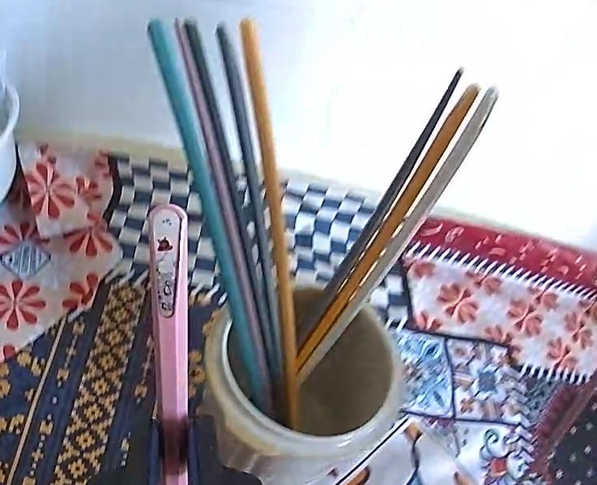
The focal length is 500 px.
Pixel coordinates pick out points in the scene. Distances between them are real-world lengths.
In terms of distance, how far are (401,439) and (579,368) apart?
0.216m

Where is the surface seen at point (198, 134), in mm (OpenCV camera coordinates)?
(-39, -44, 195)

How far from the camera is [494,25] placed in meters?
0.300

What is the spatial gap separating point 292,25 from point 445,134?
0.466 feet

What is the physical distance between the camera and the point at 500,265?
1.434 ft

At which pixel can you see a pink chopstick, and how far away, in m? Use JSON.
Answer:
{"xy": [167, 320], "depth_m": 0.104}

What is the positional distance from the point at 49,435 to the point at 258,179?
18.5 centimetres

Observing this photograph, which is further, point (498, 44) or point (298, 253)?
point (298, 253)

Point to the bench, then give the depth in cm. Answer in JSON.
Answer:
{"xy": [47, 433], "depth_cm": 24.2}

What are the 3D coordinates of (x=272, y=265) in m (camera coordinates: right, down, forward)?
(-0.012, 0.010, 0.231)

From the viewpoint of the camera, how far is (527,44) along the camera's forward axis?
307 mm

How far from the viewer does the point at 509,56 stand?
31.4 cm

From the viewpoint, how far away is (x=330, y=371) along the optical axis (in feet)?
0.818

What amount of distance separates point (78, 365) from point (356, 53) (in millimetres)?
274

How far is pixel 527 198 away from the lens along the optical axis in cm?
39.9

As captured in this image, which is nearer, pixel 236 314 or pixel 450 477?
pixel 236 314

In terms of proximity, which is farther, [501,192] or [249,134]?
[501,192]

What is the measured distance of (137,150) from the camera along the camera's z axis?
0.368 meters

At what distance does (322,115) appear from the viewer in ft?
1.176
